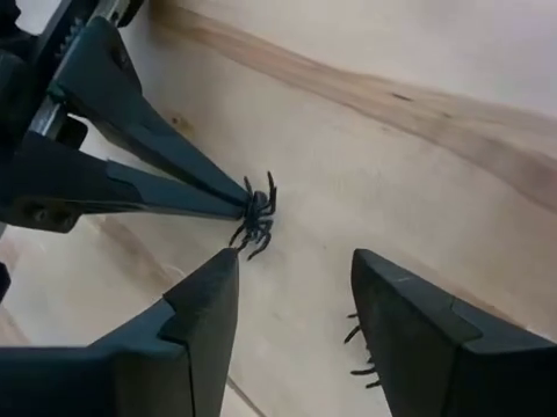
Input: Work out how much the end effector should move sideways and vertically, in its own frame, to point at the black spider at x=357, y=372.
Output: 2.0 centimetres right, 4.4 centimetres down.
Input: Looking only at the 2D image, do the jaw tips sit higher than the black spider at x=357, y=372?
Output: Yes.
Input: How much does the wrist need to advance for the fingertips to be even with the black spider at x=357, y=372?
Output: Approx. 0.6 centimetres.
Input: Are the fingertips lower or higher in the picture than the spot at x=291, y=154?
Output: Lower.
